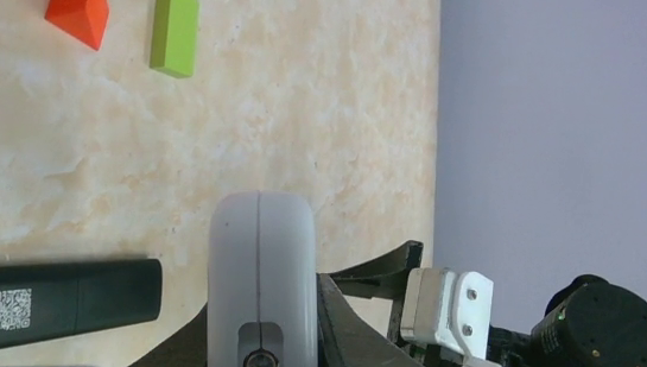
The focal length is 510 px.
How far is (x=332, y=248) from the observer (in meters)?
0.541

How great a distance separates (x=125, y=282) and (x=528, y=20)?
74.1 centimetres

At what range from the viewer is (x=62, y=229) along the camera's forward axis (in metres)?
0.265

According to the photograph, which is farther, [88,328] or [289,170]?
[289,170]

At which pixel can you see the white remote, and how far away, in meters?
[261,290], 0.076 meters

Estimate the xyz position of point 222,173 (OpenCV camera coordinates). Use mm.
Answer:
(-76, -7, 381)

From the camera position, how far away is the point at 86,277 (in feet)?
0.867

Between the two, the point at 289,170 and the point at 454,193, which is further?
the point at 454,193

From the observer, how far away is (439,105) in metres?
0.885

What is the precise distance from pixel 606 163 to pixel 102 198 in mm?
722

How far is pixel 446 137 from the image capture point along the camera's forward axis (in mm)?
881

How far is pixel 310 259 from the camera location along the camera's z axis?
0.080m

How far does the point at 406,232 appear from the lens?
0.733 metres

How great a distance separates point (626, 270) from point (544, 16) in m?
0.391

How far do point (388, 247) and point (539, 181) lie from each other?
0.974ft

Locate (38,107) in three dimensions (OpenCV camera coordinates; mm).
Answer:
(-146, -39, 252)

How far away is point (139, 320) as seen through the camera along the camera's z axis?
0.298m

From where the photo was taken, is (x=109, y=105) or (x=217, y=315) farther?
(x=109, y=105)
